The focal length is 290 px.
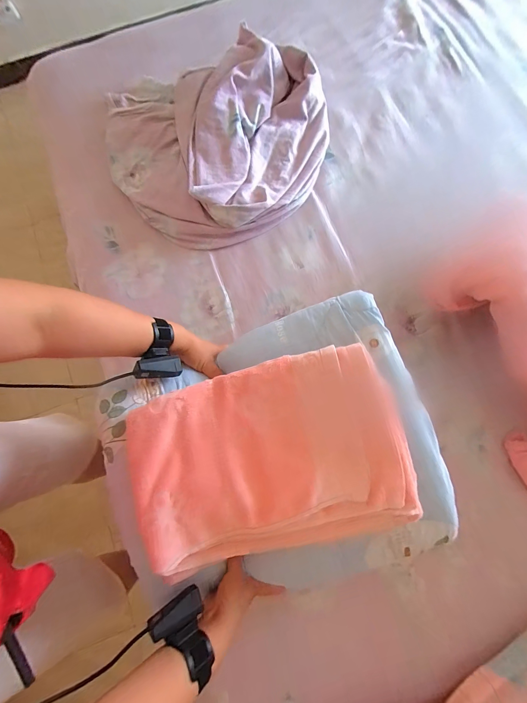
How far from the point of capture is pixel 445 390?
0.643 meters

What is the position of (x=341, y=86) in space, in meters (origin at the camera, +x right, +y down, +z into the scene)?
(0.211, -0.719, 0.797)

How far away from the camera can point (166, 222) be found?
2.294 ft

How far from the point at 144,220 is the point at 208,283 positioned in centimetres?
22.5

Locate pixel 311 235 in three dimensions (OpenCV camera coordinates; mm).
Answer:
(115, -282, 712)

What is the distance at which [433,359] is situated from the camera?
2.170 feet

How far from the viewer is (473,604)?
57.4cm

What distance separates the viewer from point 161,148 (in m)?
0.703

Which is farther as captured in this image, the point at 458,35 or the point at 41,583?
the point at 458,35

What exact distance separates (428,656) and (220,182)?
1.037m

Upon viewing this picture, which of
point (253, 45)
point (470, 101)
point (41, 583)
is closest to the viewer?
point (41, 583)

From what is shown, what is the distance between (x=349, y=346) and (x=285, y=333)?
0.364 ft

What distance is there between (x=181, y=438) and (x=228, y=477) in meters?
0.087

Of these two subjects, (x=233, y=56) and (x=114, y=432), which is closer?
(x=114, y=432)

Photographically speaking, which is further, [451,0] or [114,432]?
[451,0]

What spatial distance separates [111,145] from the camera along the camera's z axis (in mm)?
760

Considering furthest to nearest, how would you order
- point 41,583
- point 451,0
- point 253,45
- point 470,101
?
point 451,0
point 470,101
point 253,45
point 41,583

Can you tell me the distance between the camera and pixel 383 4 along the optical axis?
84.9 cm

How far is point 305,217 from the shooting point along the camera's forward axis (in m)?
0.713

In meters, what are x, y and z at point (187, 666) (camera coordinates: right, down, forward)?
(-0.094, 0.390, 0.364)

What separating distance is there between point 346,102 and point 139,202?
60.1 cm

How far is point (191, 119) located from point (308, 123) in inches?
11.27

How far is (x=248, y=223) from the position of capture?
691mm
